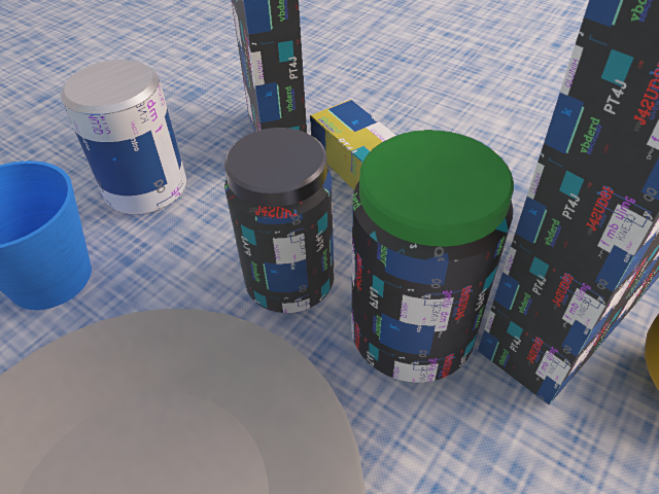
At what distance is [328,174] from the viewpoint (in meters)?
0.363

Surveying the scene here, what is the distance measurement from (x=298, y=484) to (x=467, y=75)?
0.482 meters

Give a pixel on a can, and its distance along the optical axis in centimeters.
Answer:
(126, 135), 42.9 centimeters

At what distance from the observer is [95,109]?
411mm

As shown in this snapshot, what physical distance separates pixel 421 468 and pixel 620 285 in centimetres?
15.5

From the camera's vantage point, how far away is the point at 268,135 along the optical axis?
1.187 feet

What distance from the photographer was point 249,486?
0.330 metres

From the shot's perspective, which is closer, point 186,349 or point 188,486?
point 188,486

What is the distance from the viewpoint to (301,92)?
468 mm

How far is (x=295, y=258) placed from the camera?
0.368 meters

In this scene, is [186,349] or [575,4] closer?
[186,349]

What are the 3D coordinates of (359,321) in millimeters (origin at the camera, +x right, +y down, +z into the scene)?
(19, 48, 361)

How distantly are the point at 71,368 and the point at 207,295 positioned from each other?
106 mm

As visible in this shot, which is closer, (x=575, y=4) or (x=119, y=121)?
(x=119, y=121)

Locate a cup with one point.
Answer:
(46,251)

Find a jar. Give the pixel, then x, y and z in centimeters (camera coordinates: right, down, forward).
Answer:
(425, 250), at (4.8, 0.2, 28.1)

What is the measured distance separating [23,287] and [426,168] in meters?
0.293

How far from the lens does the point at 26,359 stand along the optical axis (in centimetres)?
36.8

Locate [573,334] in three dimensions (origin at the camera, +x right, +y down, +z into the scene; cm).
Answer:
(13.5, 4.9, 31.2)

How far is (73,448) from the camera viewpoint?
34.7cm
